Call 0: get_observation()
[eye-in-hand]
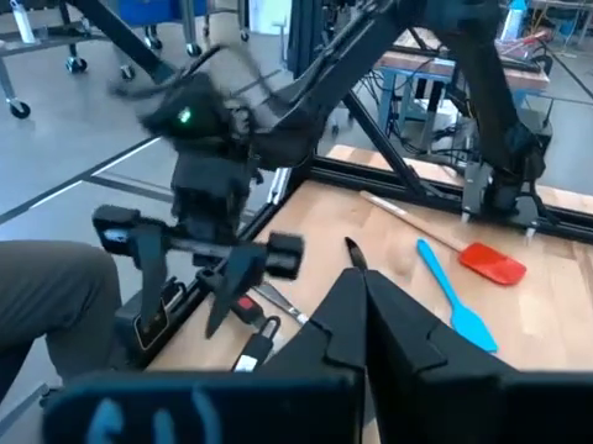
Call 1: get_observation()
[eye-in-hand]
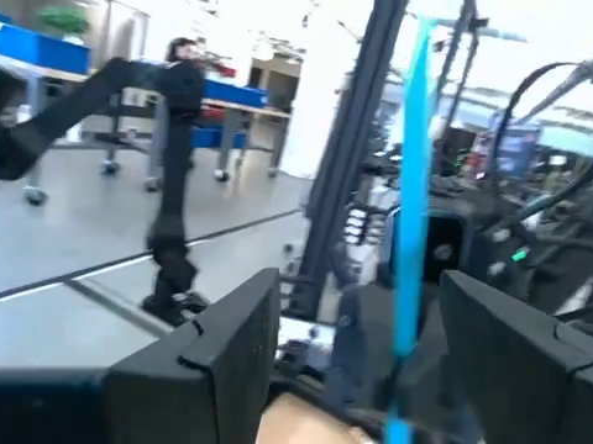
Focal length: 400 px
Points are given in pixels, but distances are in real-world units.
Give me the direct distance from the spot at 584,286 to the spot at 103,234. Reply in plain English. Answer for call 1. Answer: The segment joining the spot at 584,286 and the spot at 103,234 has a length of 3.061 m.
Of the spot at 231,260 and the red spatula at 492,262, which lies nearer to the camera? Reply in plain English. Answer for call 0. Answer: Of the spot at 231,260 and the red spatula at 492,262, the camera is closer to the spot at 231,260.
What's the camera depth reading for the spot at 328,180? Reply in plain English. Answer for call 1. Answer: From the lens, the spot at 328,180 is about 0.516 m away.
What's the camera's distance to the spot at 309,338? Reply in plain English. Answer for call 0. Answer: Seen from the camera, the spot at 309,338 lies at a depth of 0.068 m.
